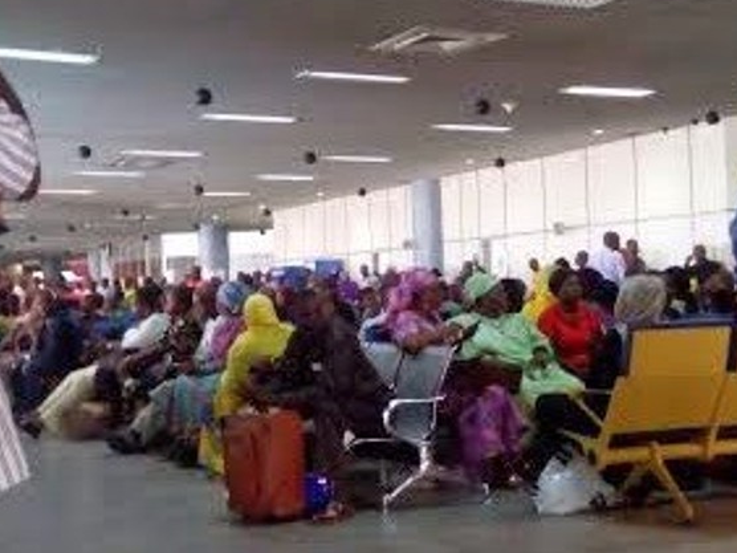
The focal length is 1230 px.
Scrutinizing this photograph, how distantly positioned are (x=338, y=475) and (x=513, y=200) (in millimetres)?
17411

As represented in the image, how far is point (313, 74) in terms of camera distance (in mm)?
12944

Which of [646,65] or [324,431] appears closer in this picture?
[324,431]

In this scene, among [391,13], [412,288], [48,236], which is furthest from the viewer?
[48,236]

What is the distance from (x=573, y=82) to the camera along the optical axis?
13.9 metres

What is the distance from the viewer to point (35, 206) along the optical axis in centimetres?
2890

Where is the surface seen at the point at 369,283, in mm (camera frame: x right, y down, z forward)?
(9, 86, 15891)

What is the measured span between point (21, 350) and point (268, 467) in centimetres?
795

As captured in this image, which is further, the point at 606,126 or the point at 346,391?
the point at 606,126

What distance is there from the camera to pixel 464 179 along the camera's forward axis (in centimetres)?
2513

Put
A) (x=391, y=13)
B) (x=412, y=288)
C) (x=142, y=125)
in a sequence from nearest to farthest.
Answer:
(x=412, y=288), (x=391, y=13), (x=142, y=125)

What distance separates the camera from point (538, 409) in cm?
626

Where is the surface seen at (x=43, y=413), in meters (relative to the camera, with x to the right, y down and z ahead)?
(-2.85, 1.20, 10.81)

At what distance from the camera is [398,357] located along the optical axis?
280 inches

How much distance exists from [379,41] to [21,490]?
5.56m

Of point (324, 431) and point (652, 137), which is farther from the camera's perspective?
point (652, 137)

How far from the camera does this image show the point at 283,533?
5828 millimetres

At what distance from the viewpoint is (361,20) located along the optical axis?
1037 centimetres

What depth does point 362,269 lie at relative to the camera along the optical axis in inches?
968

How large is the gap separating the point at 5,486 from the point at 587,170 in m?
20.3

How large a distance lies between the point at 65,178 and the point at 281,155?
498cm

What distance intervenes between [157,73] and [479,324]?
673 cm

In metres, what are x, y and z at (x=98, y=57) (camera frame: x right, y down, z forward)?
(-2.56, -2.07, 11.70)
